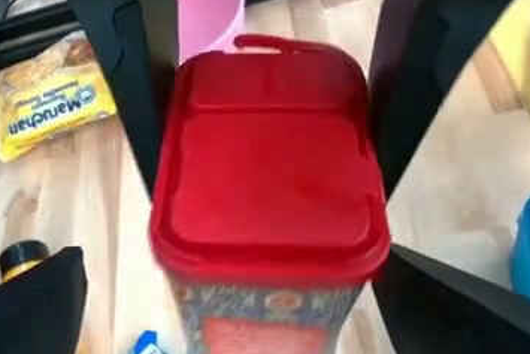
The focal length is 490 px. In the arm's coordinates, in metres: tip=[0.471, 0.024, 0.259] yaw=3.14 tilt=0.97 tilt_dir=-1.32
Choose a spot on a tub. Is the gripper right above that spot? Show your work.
Tub: at (266, 223)
Going straight down, the gripper lands at: (243, 273)
Gap right in the picture ≈ 0.010 m
Gap up in the picture ≈ 0.001 m
Picture right, in the arm's axes = (cos(yaw), sin(yaw)) = (cos(3.14), sin(3.14)) = (-1.000, 0.002)
Picture up, in the arm's axes = (-sin(yaw), cos(yaw)) = (-0.002, -1.000)
Move = gap right × picture right + gap up × picture up = 0.010 × (-1.000, 0.002) + 0.001 × (-0.002, -1.000) = (-0.010, -0.001) m
New position = tip + move = (0.471, 0.024) + (-0.010, -0.001) = (0.461, 0.023) m
Length of the move = √((-0.010)² + (-0.001)²) = 0.010 m
Lined up (within 0.02 m)? 0.010 < 0.02, so yes
